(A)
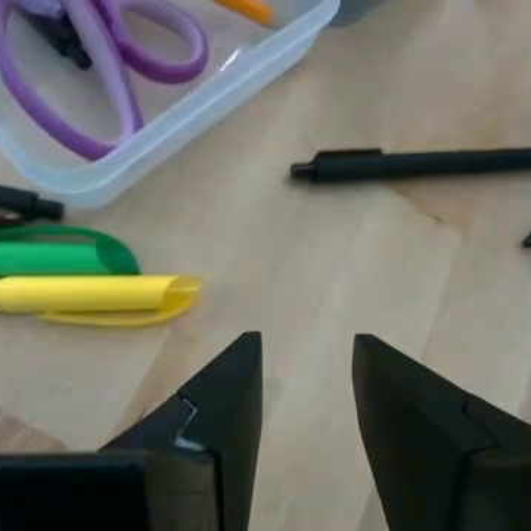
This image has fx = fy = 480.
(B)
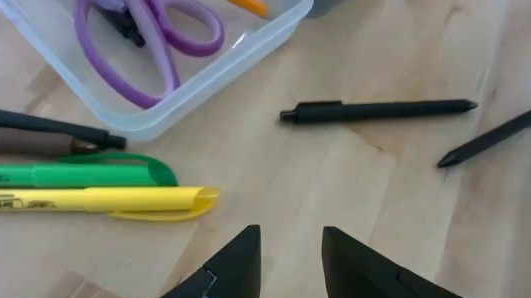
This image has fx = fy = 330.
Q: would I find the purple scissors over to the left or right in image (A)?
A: Left
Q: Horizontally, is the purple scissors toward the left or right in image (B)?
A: Left
